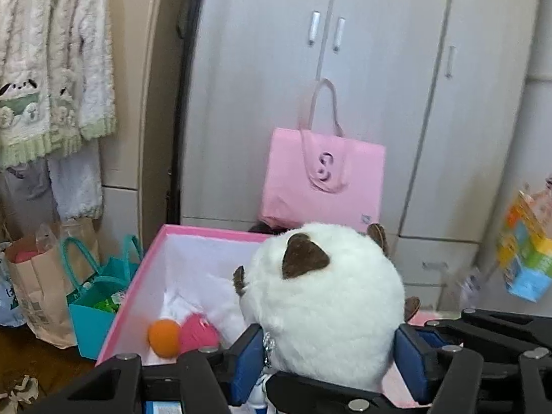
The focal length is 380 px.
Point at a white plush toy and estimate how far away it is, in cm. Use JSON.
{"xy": [323, 289], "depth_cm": 14.5}
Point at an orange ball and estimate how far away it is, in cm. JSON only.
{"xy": [164, 332], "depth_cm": 35.4}
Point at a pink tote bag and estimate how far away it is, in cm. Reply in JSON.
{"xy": [321, 178], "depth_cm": 98.6}
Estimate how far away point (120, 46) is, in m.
0.90
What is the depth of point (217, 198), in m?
1.07
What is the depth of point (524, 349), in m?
0.15
